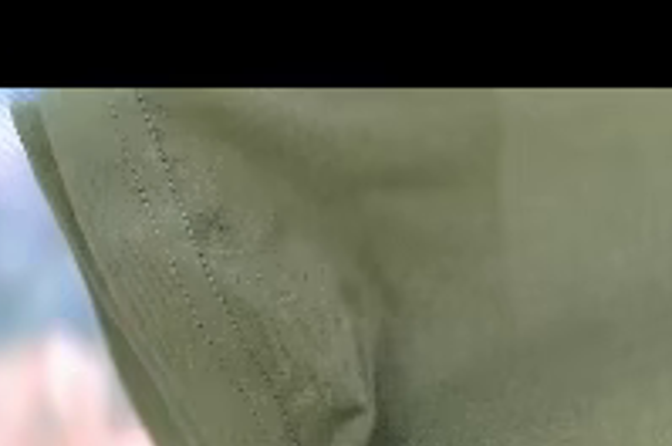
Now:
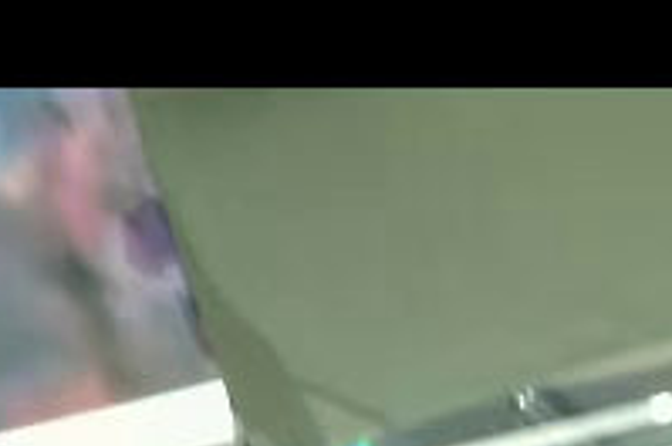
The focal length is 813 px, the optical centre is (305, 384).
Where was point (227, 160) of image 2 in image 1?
out of view
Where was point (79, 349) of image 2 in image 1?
out of view
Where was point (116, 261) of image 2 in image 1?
out of view
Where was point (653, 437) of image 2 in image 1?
out of view
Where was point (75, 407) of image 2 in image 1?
out of view
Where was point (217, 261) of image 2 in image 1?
out of view
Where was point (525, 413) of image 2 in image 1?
out of view
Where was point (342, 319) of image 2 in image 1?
out of view
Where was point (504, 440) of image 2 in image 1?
out of view
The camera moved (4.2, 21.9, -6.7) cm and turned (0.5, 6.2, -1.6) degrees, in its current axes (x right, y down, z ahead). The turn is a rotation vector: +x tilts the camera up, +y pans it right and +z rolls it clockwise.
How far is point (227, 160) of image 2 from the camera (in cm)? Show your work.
In image 1: out of view, so can't triangulate
Depth by eye ≈ 33.0 cm
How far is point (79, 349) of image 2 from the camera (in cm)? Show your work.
In image 1: out of view, so can't triangulate
Depth by eye ≈ 34.9 cm
